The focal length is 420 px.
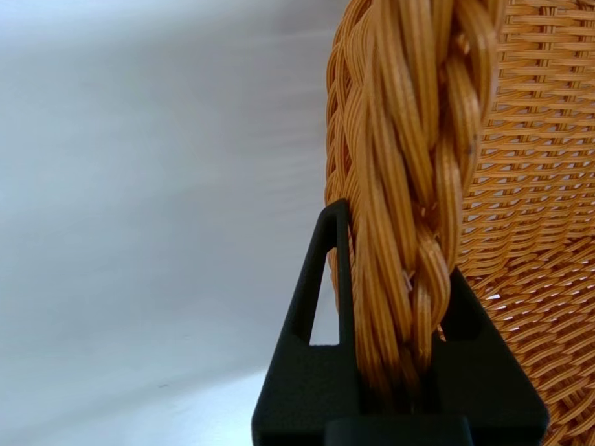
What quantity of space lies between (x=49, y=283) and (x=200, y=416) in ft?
0.39

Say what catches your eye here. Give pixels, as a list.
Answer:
- thick braid (415, 207)

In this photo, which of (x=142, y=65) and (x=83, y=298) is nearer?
(x=142, y=65)

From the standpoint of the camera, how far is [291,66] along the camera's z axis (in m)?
0.18

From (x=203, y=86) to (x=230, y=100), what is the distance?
0.039 feet

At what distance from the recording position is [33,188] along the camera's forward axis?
0.569 feet

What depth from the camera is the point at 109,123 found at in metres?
0.17

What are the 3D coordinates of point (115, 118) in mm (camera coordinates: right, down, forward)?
(-70, -41, 172)

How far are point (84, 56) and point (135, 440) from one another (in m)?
0.20

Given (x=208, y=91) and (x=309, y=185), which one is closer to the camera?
(x=208, y=91)

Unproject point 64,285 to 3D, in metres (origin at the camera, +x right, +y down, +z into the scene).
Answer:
(-0.101, 0.027, 0.194)

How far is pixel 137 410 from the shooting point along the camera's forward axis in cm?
23.7

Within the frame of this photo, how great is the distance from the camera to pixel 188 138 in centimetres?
18.5

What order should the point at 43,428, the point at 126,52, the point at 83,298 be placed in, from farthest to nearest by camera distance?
the point at 43,428 > the point at 83,298 > the point at 126,52

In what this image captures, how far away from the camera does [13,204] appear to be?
0.570 ft

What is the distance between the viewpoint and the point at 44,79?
0.16 m

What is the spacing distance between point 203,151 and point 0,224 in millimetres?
82

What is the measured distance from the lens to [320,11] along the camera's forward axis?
17.9 cm
